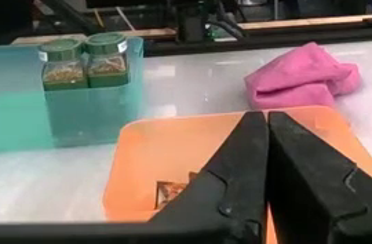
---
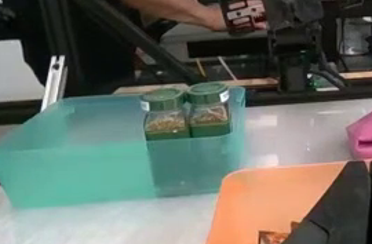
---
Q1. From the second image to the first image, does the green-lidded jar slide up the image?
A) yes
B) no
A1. A)

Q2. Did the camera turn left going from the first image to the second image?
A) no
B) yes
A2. B)

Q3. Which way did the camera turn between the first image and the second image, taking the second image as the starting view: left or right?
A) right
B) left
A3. A)

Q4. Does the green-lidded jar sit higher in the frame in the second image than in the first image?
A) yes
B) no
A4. B)

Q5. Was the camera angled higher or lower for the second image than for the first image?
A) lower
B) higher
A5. B)

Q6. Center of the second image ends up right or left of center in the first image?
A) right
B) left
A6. B)

